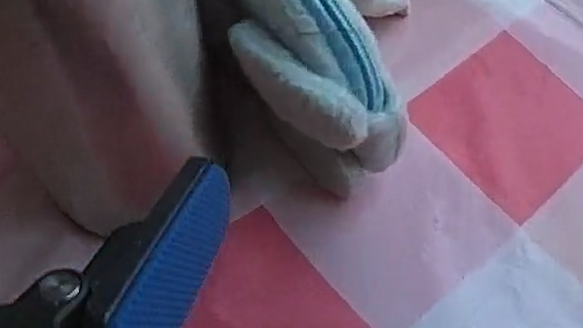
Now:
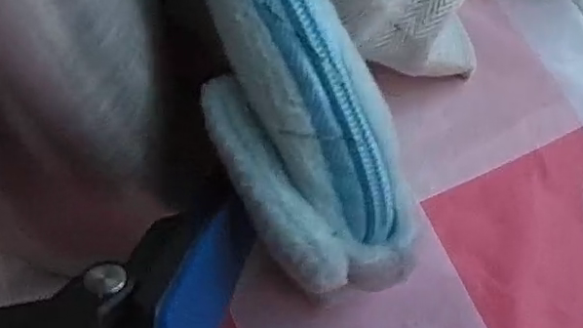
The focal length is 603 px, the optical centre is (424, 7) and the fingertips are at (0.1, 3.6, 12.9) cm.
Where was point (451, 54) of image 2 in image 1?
out of view
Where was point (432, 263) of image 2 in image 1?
[419, 147]
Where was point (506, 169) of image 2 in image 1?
[455, 72]
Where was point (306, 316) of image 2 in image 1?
[336, 209]
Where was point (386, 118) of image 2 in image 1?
[364, 21]
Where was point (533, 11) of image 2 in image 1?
out of view
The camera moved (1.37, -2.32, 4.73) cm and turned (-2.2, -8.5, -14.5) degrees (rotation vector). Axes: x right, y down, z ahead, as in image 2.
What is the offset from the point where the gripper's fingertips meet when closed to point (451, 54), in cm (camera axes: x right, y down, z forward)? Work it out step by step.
Match in image 1: out of view, so can't triangulate
Estimated depth ≈ 15.9 cm
Right of the camera = (x - centre x) * depth / focal length = (451 - 424) * 15.9 / 603 = 0.7 cm
Down from the camera = (y - centre y) * depth / focal length = (54 - 7) * 15.9 / 603 = 1.2 cm
Offset = (right, down, depth) - fingertips = (0.7, 1.2, 15.9) - (0.1, 3.6, 12.9) = (0.6, -2.4, 3.0) cm
Between the fingers? no
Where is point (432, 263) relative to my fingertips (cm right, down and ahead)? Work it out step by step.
Match in image 1: (419, 147)
Lens distortion: too large to triangulate
Estimated depth ≈ 13.7 cm
Right of the camera ≈ 0.2 cm
Down from the camera ≈ 6.2 cm
Offset = (right, down, depth) - fingertips = (0.2, 6.2, 13.7) - (0.1, 3.6, 12.9) = (0.1, 2.6, 0.8) cm
Between the fingers? no
